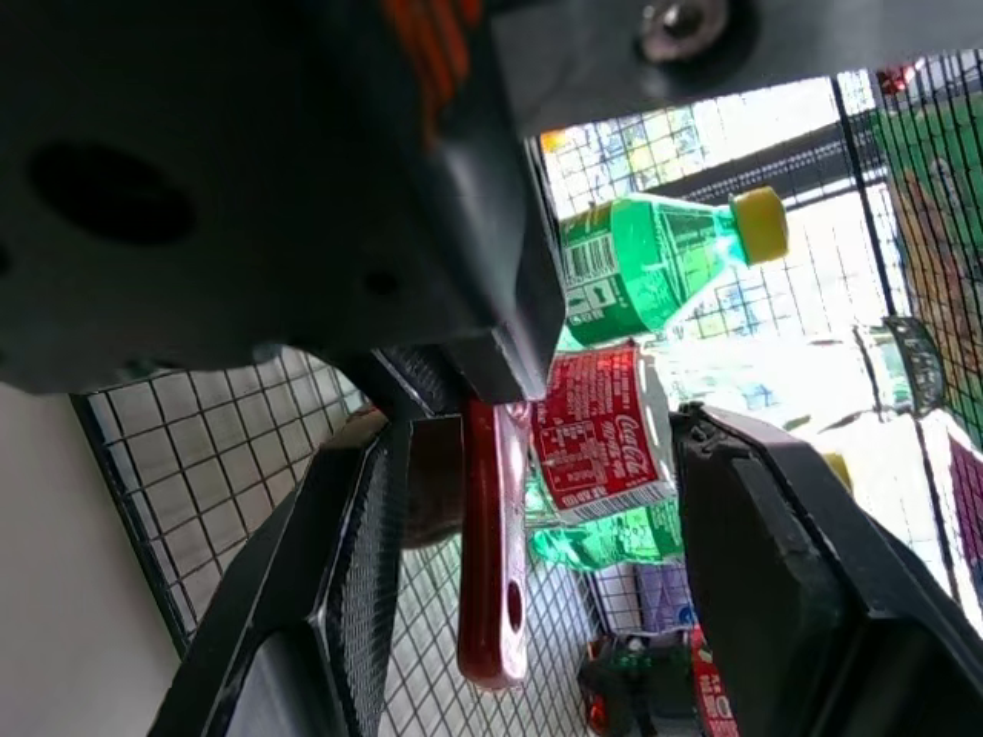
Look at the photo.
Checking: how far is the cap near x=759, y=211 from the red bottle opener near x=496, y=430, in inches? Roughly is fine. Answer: About 7 in.
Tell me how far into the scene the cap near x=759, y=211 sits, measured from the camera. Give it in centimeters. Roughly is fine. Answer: About 23 cm.
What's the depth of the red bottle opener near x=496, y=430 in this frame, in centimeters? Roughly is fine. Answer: About 9 cm.
